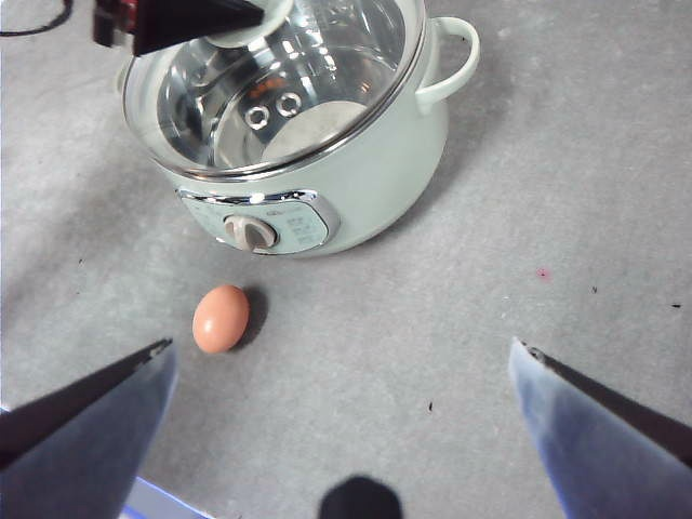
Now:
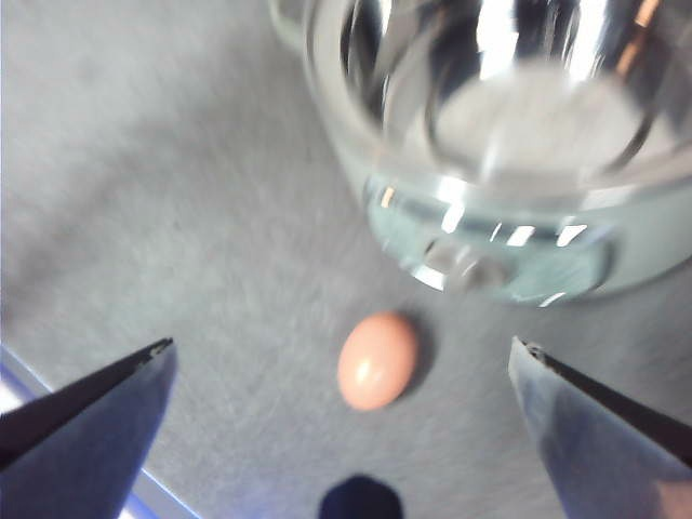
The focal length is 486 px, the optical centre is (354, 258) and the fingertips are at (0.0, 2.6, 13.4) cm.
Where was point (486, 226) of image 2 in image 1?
[242, 199]
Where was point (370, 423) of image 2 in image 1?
[224, 366]
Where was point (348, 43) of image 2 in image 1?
[169, 119]
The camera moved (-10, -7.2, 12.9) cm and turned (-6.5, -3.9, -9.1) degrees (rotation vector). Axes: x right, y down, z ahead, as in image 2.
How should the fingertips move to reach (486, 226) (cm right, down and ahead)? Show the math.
Match in image 1: (242, 199)
Lens distortion: small
Without the rotation = (242, 199) rotated by (6.5, 3.9, 9.1) degrees = (289, 129)
Parallax in x = 289 - 486 = -197 px
Pixels from centre = 289 - 354 = -65 px
Depth = (focal length * move right - pixels from centre * move ahead) / parallax = (486 * (-10) - (-65) * 12.9) / (-197) = (-4860 - (-838.5)) / (-197) = -4021.5 / (-197) = 20.4 cm
Right of the camera = (x - centre x) * depth / focal length = (486 - 354) * 20.4 / 486 = 5.5 cm
Down from the camera = (y - centre y) * depth / focal length = (226 - 258) * 20.4 / 486 = -1.3 cm
Offset = (right, down, depth) - fingertips = (5.5, -1.3, 20.4) - (0.0, 2.6, 13.4) = (5.5, -3.9, 7.0) cm
Between the fingers? no
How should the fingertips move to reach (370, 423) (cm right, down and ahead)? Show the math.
Match in image 1: (224, 366)
Lens distortion: small
Without the rotation = (224, 366) rotated by (6.5, 3.9, 9.1) degrees = (250, 290)
Parallax in y = 290 - 423 = -133 px
Pixels from centre = 290 - 258 = 32 px
Depth = (focal length * move down - pixels from centre * move ahead) / parallax = (486 * (-7.2) - 32 * 12.9) / (-133) = (-3499.2 - 412.8) / (-133) = -3912 / (-133) = 29.4 cm
Right of the camera = (x - centre x) * depth / focal length = (370 - 354) * 29.4 / 486 = 1.0 cm
Down from the camera = (y - centre y) * depth / focal length = (423 - 258) * 29.4 / 486 = 10.0 cm
Offset = (right, down, depth) - fingertips = (1.0, 10.0, 29.4) - (0.0, 2.6, 13.4) = (1.0, 7.4, 16.0) cm
Between the fingers? no
